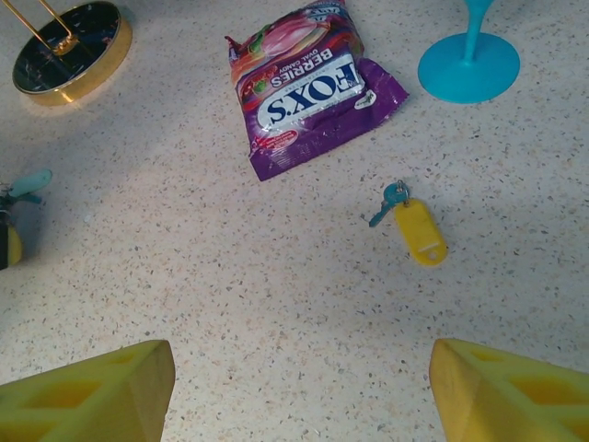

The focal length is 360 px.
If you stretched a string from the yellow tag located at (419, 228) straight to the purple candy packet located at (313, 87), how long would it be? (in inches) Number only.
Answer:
5.3
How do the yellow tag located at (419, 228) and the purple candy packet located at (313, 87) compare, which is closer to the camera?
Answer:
yellow tag
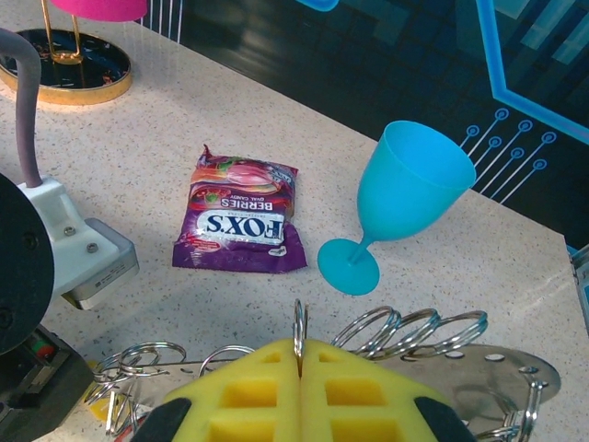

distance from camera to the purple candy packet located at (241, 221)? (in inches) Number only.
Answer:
14.2
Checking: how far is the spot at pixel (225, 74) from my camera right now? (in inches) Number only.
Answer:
23.6
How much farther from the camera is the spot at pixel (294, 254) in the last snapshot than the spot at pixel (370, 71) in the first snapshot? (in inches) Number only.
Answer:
3.7
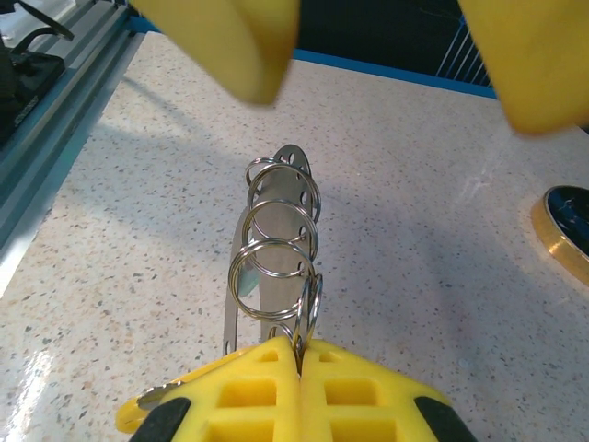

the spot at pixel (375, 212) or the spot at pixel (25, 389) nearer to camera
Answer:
spot at pixel (25, 389)
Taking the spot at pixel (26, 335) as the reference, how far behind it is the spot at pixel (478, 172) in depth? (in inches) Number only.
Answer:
9.1
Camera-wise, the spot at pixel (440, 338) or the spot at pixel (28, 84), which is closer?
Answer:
spot at pixel (440, 338)
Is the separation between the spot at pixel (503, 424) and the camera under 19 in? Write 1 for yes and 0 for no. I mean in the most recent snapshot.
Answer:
1
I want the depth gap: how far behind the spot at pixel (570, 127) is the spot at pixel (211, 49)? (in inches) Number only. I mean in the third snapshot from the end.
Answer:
5.6
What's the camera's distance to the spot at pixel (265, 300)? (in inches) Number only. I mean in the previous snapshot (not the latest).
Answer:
13.8
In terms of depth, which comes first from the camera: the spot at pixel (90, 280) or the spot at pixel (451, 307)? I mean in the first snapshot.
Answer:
spot at pixel (451, 307)
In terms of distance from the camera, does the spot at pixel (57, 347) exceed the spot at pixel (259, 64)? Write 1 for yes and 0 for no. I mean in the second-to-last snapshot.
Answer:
0
